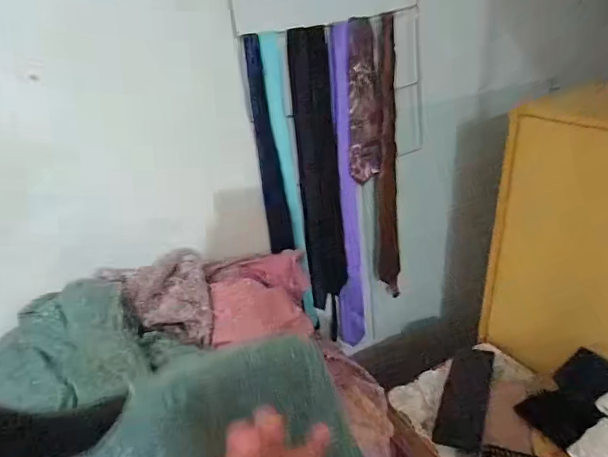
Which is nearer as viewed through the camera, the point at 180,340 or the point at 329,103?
the point at 180,340

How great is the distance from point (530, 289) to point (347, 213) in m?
0.490

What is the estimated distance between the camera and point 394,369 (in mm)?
1233

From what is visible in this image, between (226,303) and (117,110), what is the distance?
537 mm

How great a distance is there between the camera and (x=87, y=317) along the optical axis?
0.733 metres

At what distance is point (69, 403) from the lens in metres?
0.713

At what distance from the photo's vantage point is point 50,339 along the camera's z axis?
733 mm

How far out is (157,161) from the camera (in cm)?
102.1

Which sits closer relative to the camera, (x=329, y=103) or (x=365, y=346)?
(x=329, y=103)

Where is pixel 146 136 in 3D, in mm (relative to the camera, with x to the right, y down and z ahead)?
(-380, -223, 1009)

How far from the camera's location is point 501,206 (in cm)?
102.7

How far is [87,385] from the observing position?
28.22 inches

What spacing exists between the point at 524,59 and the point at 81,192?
1.140m

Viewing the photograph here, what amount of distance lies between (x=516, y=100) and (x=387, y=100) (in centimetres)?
43.1

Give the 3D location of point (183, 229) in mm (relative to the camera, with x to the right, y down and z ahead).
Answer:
(-295, 3, 1026)

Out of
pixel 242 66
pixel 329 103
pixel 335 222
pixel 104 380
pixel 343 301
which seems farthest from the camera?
pixel 343 301

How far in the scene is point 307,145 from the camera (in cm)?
93.5

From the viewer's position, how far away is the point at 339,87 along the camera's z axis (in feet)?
2.936

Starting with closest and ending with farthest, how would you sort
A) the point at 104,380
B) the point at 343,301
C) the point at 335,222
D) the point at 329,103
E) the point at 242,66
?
the point at 104,380, the point at 242,66, the point at 329,103, the point at 335,222, the point at 343,301

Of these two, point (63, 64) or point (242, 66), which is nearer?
point (242, 66)

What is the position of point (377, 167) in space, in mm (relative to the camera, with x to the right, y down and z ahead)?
(175, -145, 991)

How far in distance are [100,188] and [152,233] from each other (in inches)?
5.99

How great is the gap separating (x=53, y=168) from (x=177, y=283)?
38.7 cm
